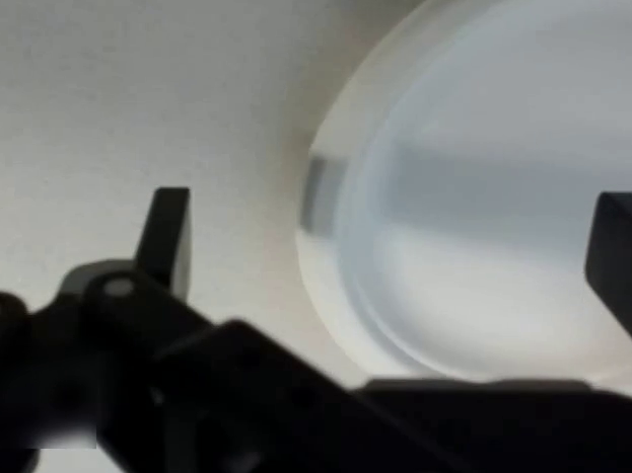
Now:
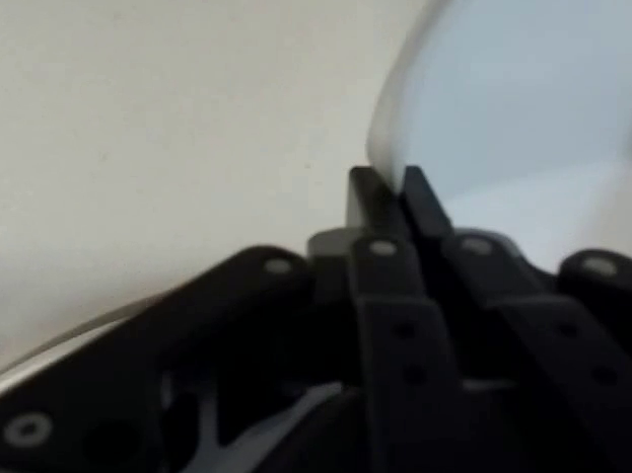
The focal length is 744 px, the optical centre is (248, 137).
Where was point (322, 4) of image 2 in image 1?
[428, 307]
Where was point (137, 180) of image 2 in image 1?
hidden
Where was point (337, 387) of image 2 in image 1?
on the gripper
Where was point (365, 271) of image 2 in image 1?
on the gripper
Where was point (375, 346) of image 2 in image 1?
on the gripper
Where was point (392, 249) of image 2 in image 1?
on the gripper
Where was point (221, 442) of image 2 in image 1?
on the gripper
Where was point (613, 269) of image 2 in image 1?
on the gripper
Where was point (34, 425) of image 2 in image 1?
on the gripper
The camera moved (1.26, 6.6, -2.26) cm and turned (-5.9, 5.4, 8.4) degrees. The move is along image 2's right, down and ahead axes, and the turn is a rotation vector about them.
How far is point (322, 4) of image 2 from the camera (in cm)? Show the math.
Same point in image 1: (428, 307)
Lens distortion: small
Without the rotation = (428, 307) rotated by (5.9, -5.4, -8.4) degrees = (370, 204)
Disparity in y = 204 − 4 = 200 px
Pixels from centre = 204 − 137 = 67 px
Depth = (focal length × move down − pixels from centre × move ahead) ÷ disparity = (744 × 6.6 − 67 × (-2.26)) ÷ 200 = (4910.4 − (-151.42)) ÷ 200 = 5061.82 ÷ 200 = 25.3 cm
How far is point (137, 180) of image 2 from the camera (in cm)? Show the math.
Same point in image 1: hidden, so can't triangulate
Depth by eye ≈ 27.9 cm
